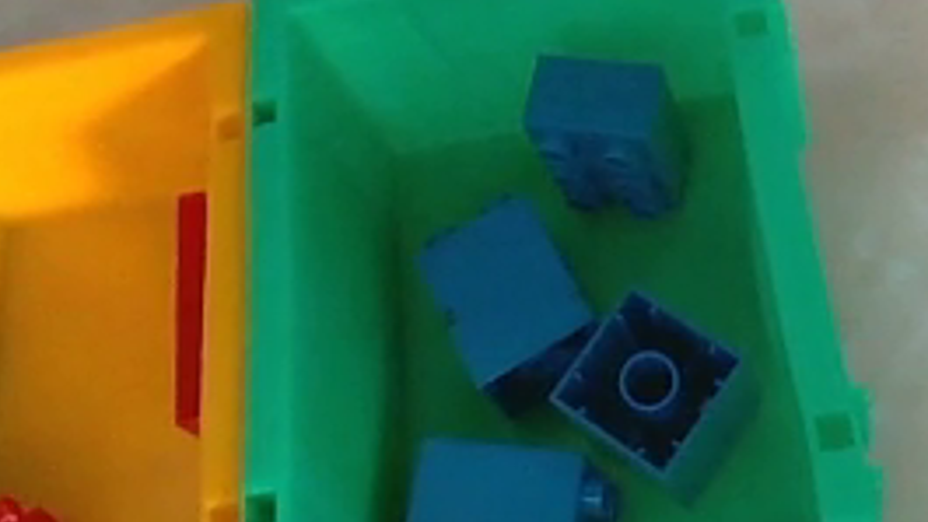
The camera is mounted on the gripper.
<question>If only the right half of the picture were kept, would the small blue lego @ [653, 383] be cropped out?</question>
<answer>no</answer>
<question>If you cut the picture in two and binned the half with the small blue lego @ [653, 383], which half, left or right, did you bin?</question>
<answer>right</answer>
